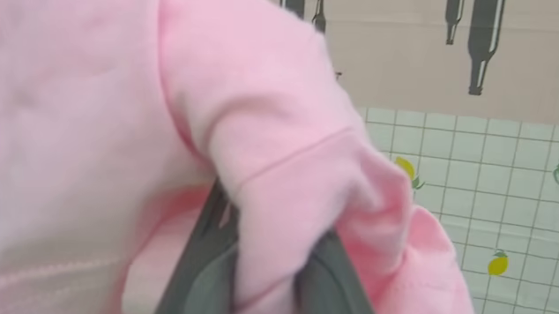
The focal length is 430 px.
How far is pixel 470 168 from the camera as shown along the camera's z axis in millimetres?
755

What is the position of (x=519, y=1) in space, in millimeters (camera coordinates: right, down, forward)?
(375, -245, 682)

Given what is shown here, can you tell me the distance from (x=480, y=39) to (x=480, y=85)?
7.5cm

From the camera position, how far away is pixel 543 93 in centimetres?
70.4

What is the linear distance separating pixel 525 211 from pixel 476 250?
4.19 inches

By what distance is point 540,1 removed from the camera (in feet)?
2.218

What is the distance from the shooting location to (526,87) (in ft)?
2.318

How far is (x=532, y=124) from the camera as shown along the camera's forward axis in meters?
0.717

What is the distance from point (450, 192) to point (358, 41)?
0.310 metres

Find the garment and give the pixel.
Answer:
(63,107)

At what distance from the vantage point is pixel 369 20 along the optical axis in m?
0.738

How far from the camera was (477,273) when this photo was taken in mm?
795

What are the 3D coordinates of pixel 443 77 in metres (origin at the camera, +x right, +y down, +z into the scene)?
(0.274, -0.136, 0.731)

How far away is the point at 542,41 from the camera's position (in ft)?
2.257

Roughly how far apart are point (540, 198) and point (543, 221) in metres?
0.043
